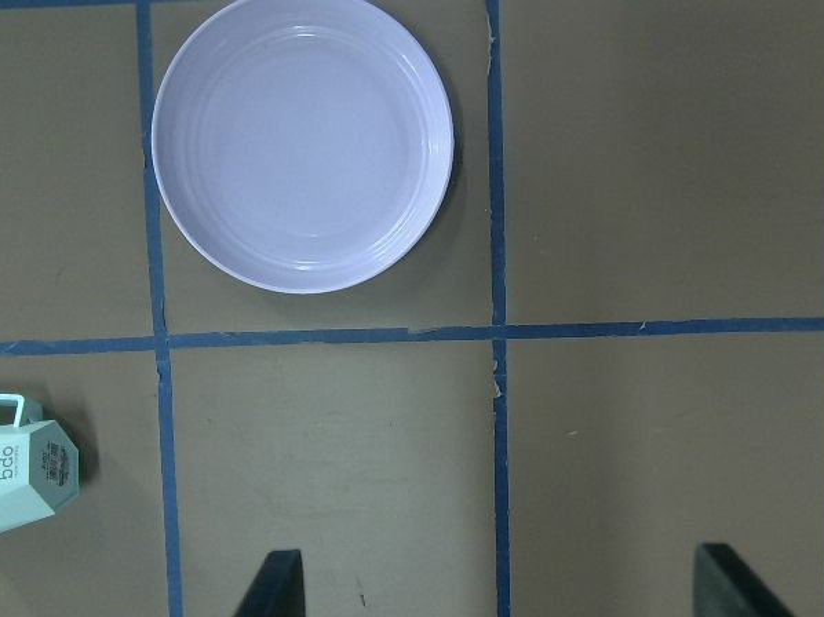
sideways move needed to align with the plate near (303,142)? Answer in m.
0.113 metres left
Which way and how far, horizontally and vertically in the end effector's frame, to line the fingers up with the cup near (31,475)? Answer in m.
0.280 metres left; 0.062 metres down
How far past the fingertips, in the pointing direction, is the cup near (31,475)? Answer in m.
Approximately 0.242 metres
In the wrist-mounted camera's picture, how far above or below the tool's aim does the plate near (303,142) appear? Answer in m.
0.157 metres up
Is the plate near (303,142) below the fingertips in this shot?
No
